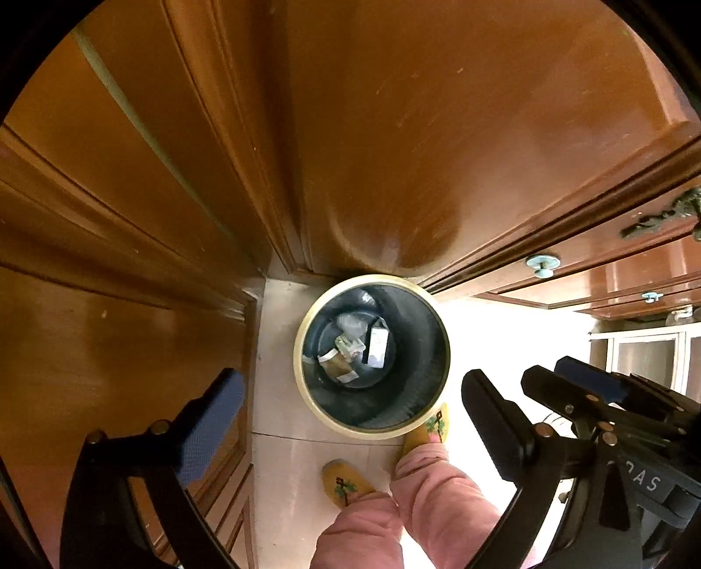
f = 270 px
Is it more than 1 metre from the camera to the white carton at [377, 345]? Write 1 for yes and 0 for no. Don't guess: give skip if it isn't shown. 0
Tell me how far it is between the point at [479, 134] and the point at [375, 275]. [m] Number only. 0.28
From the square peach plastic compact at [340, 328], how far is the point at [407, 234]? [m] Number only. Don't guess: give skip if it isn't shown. skip
